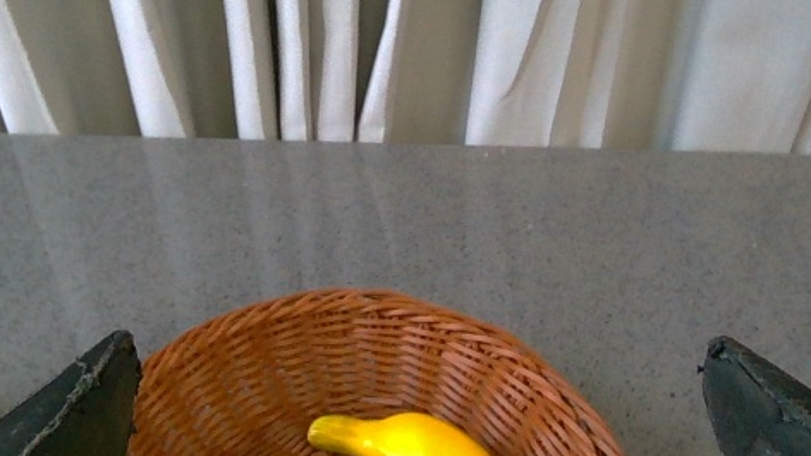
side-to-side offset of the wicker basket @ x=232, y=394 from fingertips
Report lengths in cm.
7.4cm to the left.
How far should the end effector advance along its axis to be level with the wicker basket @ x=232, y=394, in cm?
About 17.0cm.
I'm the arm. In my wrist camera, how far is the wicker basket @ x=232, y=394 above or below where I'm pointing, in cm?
18.4cm down.
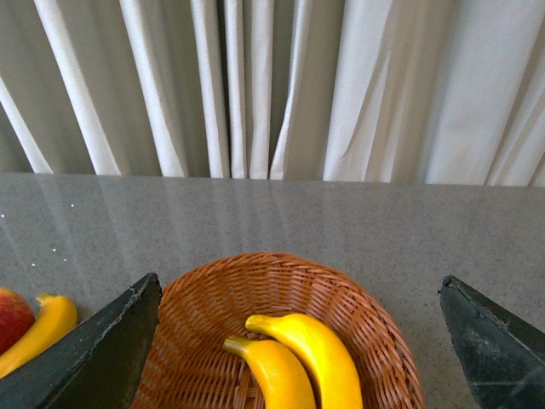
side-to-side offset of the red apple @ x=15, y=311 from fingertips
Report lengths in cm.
25.6cm to the left.
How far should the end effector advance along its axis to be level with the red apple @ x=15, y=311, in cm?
About 15.4cm.
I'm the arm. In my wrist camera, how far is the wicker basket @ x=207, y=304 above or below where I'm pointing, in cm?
18.3cm down.
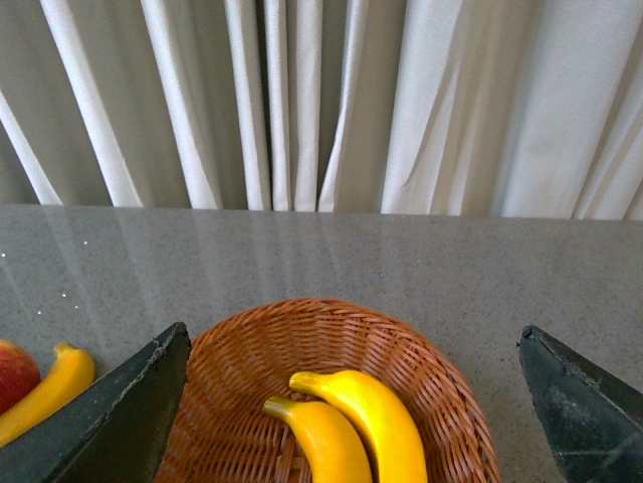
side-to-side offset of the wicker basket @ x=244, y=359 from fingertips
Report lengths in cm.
7.4cm to the left.
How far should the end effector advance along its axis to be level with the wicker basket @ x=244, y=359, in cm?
About 17.0cm.
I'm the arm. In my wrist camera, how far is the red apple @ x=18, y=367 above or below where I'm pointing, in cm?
17.8cm down.
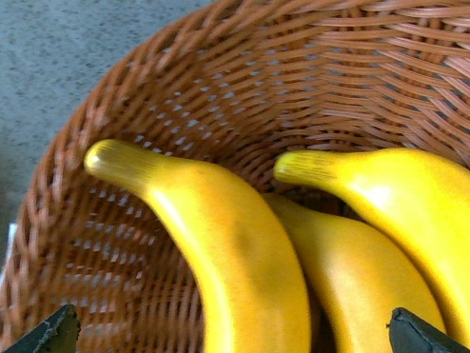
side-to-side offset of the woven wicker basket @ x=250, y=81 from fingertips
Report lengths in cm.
1.2cm to the right.
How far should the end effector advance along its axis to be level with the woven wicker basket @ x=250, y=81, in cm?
About 9.3cm.
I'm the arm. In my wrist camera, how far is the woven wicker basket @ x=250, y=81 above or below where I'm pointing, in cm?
4.5cm up.
